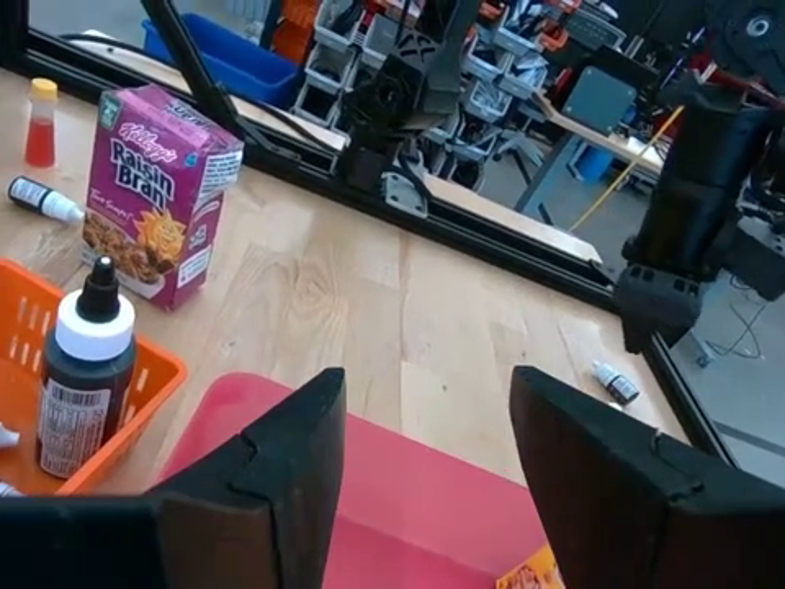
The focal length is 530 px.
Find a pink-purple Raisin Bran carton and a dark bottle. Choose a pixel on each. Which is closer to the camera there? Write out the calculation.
Pink-purple Raisin Bran carton: at (167, 156), depth ≈ 28.8 cm
Dark bottle: at (90, 342), depth ≈ 19.9 cm
Compare the depths: 19.9 < 28.8
Closer to the camera: dark bottle
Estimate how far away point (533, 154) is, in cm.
382.5
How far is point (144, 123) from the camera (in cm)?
28.8
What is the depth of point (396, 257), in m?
0.533
